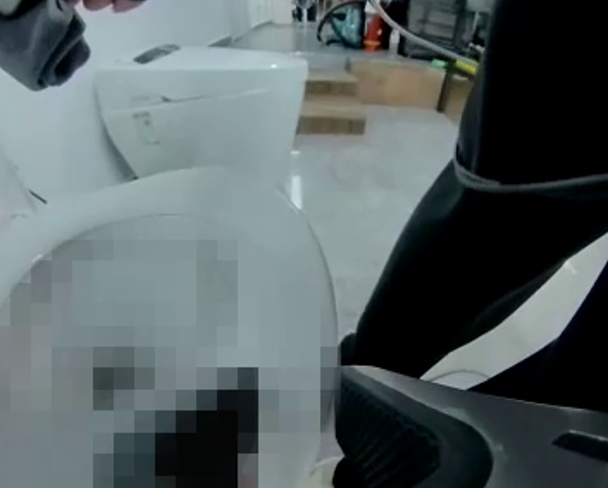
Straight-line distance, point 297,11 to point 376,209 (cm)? approximately 587.1 centimetres
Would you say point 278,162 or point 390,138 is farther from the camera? point 390,138
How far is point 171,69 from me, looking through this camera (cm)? approximately 54.3 centimetres
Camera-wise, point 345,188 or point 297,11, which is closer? point 345,188
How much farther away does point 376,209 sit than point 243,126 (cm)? approximately 26.7 centimetres
